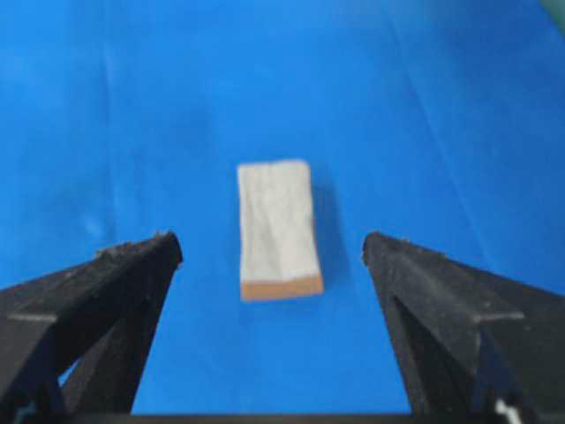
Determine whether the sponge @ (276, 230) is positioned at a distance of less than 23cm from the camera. no
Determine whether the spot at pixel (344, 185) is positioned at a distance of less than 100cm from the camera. yes
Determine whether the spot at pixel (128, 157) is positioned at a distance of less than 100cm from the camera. yes
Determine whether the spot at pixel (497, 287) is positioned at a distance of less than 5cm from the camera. no
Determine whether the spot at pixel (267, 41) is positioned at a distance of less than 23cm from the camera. no
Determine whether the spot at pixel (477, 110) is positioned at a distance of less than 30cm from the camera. no
